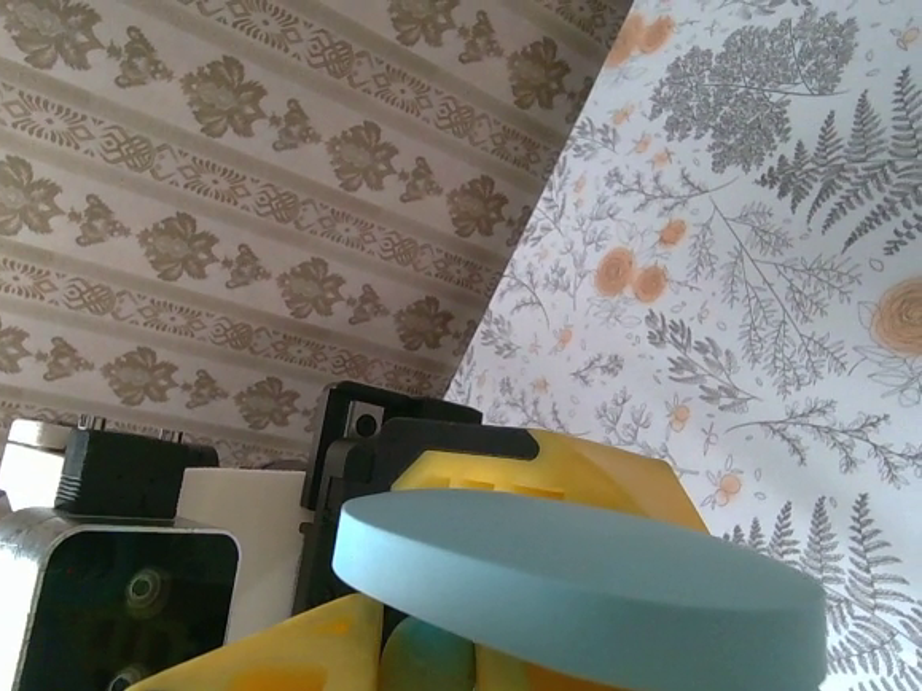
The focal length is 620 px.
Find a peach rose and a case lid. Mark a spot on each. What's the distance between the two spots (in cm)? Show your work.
Peach rose: at (612, 277), depth ≈ 49.2 cm
Case lid: at (623, 601), depth ≈ 5.3 cm
Gap in the image plane ≈ 17.0 cm
Depth gap = 49.2 - 5.3 = 43.9 cm
Total distance = √(gap in the image plane² + depth gap²) = √(17.0² + 43.9²) = 47.1 cm
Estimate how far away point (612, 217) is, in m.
0.508
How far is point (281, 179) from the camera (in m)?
0.587
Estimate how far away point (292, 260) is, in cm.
62.7
